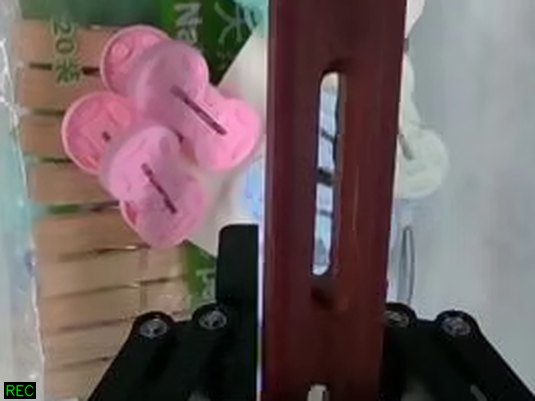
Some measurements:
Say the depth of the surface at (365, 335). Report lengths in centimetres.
14.2 cm
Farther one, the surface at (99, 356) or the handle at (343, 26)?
the surface at (99, 356)
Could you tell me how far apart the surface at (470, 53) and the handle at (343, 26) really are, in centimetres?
17.1 cm
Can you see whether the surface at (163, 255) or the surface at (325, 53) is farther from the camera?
the surface at (163, 255)
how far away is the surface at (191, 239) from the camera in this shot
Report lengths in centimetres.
25.0 cm
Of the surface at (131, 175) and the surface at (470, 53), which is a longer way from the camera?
the surface at (470, 53)
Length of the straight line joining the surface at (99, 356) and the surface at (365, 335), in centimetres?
14.8 cm
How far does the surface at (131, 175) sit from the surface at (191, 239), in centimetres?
3.7 cm
